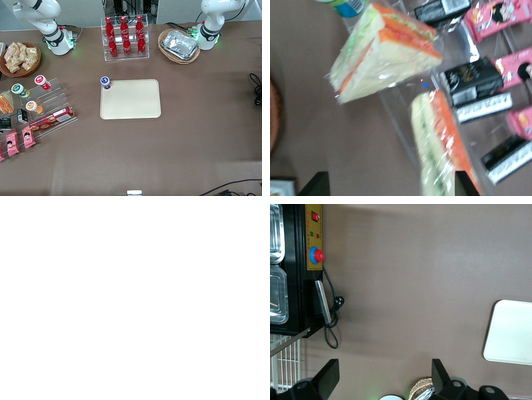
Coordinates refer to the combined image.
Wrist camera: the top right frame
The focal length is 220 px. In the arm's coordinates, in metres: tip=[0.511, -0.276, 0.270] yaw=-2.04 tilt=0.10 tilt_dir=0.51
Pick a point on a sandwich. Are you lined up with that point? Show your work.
Sandwich: at (441, 160)
Going straight down, the gripper lands at: (414, 115)
Gap right in the image: about 0.038 m
Gap up in the image: about -0.013 m
Image right, in the arm's axes = (cos(yaw), sin(yaw)) = (cos(-2.04), sin(-2.04)) = (-0.452, -0.892)
Image up, in the arm's axes = (-sin(yaw), cos(yaw)) = (0.892, -0.452)
Move = gap right * image right + gap up * image up = 0.038 * (-0.452, -0.892) + (-0.013) * (0.892, -0.452) = (-0.029, -0.028) m
Target = tip + move = (0.511, -0.276) + (-0.029, -0.028) = (0.482, -0.304) m
Length of the move = sqrt((-0.029)^2 + (-0.028)^2) = 0.040 m
Lined up (within 0.02 m)? 0.040 >= 0.02, so no
